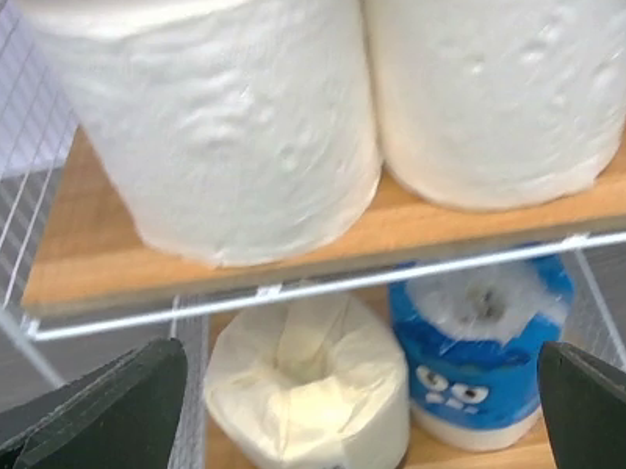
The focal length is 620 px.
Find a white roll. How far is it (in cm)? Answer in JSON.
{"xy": [197, 28], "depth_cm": 16.3}
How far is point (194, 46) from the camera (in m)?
0.17
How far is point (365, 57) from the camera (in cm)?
21.5
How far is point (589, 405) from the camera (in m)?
0.12
